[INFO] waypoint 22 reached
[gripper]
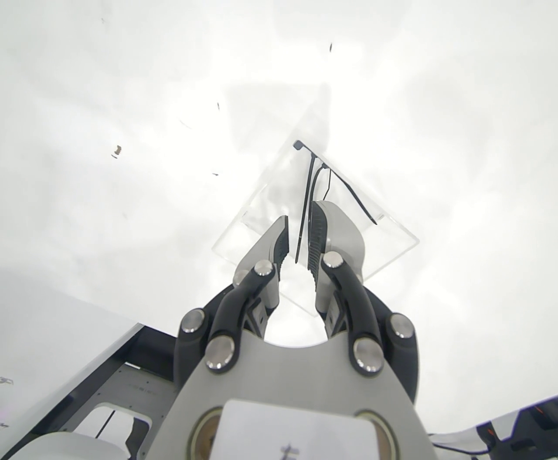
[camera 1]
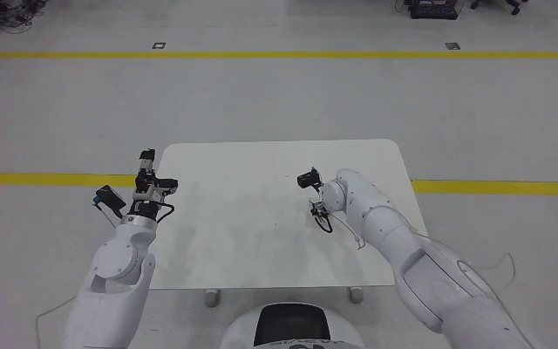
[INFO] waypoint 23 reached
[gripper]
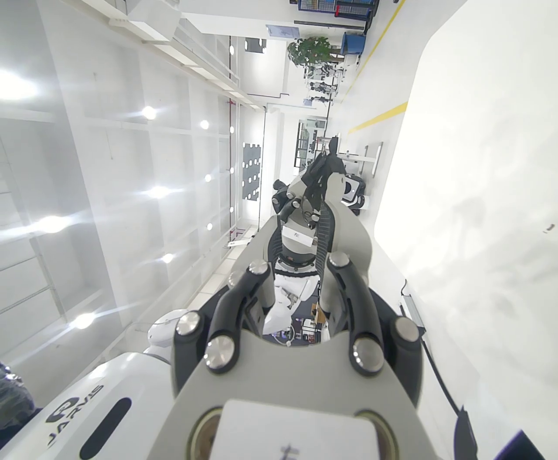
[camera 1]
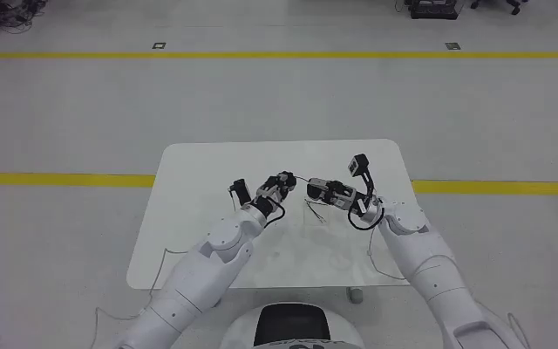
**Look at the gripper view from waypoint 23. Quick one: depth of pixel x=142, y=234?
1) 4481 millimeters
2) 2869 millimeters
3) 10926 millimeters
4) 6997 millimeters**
1

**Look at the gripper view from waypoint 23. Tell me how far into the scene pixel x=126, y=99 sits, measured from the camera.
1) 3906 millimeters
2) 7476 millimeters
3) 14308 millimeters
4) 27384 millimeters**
1

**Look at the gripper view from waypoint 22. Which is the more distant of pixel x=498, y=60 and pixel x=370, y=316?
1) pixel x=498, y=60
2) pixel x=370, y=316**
1

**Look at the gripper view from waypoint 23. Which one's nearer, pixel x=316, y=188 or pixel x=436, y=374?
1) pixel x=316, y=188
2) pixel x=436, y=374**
1

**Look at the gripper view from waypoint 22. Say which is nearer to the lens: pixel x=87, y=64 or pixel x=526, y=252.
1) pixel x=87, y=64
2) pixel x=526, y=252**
1

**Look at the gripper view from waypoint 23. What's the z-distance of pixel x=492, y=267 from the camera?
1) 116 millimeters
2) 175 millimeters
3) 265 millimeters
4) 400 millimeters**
3

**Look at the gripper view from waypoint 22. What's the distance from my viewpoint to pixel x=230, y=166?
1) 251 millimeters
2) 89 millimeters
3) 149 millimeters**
3

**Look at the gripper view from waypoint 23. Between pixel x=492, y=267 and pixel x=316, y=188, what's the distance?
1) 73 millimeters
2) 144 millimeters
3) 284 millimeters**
3

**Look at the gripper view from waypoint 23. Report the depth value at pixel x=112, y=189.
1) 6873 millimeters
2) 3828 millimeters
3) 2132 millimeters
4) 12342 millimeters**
2

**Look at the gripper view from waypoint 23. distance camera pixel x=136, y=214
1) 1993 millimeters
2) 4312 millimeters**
2

